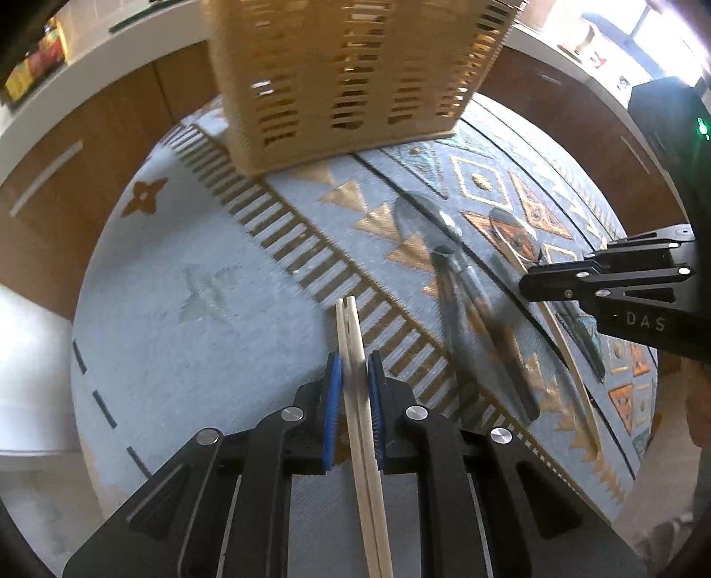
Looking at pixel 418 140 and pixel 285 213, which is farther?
pixel 418 140

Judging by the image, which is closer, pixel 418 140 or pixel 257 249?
pixel 257 249

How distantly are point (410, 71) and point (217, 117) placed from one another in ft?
0.519

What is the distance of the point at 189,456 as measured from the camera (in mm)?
55

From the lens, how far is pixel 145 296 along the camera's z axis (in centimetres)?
12.3

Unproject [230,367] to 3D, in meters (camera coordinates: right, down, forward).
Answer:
(-0.061, 0.035, 0.120)

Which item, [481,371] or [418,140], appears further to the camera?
[418,140]

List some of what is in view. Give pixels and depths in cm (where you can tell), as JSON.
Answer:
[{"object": "blue cloth", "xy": [200, 289], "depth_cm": 12.9}, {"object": "yellow slatted basket", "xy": [347, 80], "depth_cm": 11.3}, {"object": "white counter", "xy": [111, 58]}]

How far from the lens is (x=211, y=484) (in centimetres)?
5.0

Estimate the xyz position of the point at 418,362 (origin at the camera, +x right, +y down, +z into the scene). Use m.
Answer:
(0.032, 0.034, 0.132)

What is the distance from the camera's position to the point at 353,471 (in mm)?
108

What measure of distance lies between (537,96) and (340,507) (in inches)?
33.27

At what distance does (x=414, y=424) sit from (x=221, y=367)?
3.75 inches

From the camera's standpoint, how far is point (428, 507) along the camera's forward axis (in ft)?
0.150

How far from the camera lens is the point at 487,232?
0.166 metres

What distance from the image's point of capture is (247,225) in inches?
5.67

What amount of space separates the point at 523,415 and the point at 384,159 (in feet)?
0.621

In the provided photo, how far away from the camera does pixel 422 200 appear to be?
0.543ft
